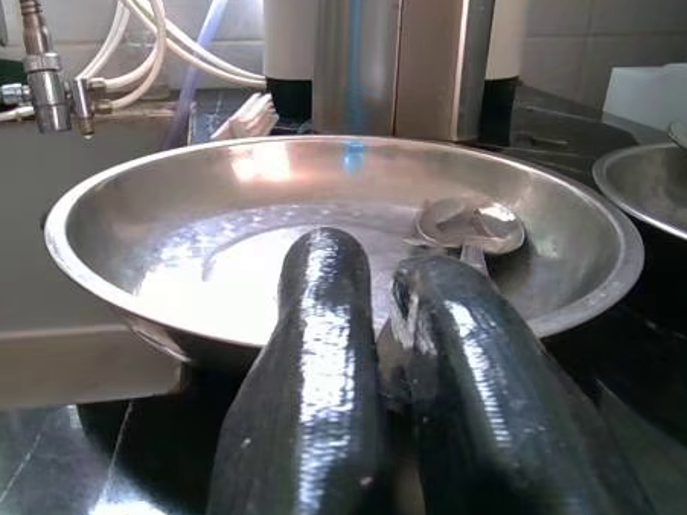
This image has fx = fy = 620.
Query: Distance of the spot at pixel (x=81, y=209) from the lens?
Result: 8.1in
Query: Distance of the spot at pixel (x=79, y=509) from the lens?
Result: 5.0in
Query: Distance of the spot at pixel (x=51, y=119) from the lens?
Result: 15.8in
